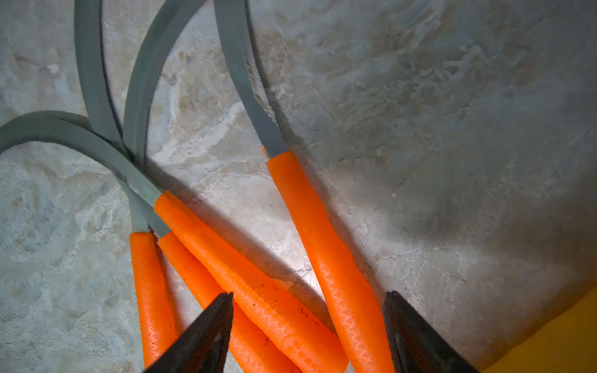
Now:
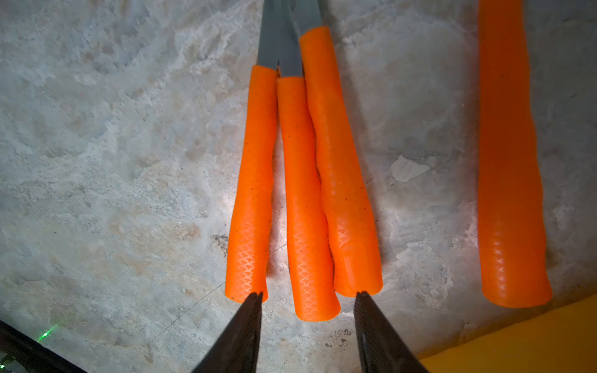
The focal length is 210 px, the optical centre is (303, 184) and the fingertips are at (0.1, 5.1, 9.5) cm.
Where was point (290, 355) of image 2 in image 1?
out of view
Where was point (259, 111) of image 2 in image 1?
[144, 266]
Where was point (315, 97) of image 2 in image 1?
[189, 242]
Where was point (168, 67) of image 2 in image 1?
[76, 240]
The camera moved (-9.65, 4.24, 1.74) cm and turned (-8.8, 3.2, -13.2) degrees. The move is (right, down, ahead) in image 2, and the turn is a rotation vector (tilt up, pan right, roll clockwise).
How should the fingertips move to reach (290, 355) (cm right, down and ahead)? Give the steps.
Match in image 1: out of view, so can't triangulate
Depth by eye ≈ 18.8 cm
Right of the camera ≈ -1.2 cm
Down from the camera ≈ 14.3 cm
Offset = (right, down, depth) - fingertips = (-1.2, 14.3, 18.8) - (0.1, 5.1, 9.5) = (-1.3, 9.2, 9.3) cm
Between the fingers? no
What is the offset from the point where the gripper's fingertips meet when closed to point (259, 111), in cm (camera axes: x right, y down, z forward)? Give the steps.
Match in image 1: (144, 266)
Lens distortion: small
With the camera's turn undone = (144, 266) rotated by (8.8, -3.2, 13.2) degrees = (119, 194)
Shift in x = 119 - 259 = -140 px
Pixels from centre = 119 - 303 = -184 px
Depth = (focal length · move right - pixels from centre · move ahead) / shift = (210 · (-9.65) - (-184) · 1.74) / (-140) = (-2026.5 - (-320.16)) / (-140) = -1706.34 / (-140) = 12.2 cm
Right of the camera ≈ -2.6 cm
Down from the camera ≈ -4.0 cm
Offset = (right, down, depth) - fingertips = (-2.6, -4.0, 12.2) - (0.1, 5.1, 9.5) = (-2.7, -9.1, 2.7) cm
Between the fingers? no
